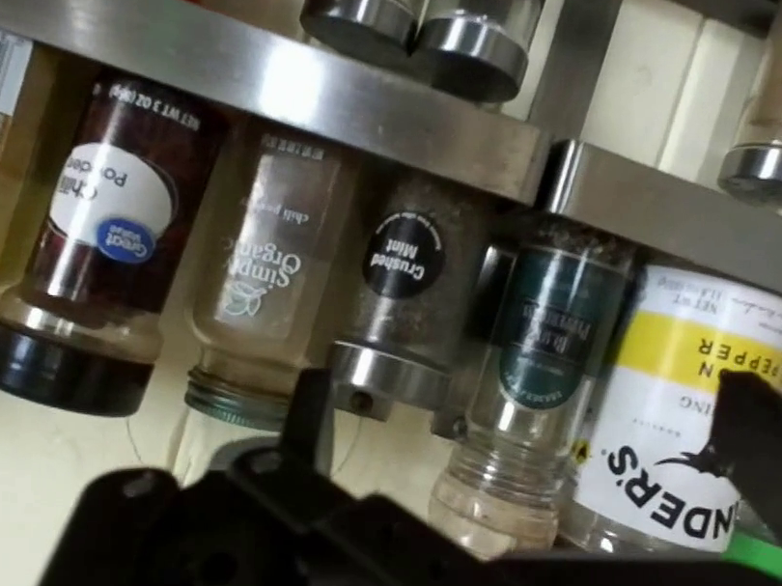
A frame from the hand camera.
Lengthwise, the dark green label comes in at around 5.7 centimeters.
The physical width of the dark green label comes out to 3.4 centimeters.
Seen from the camera, the dark green label lies at a depth of 25.5 centimeters.
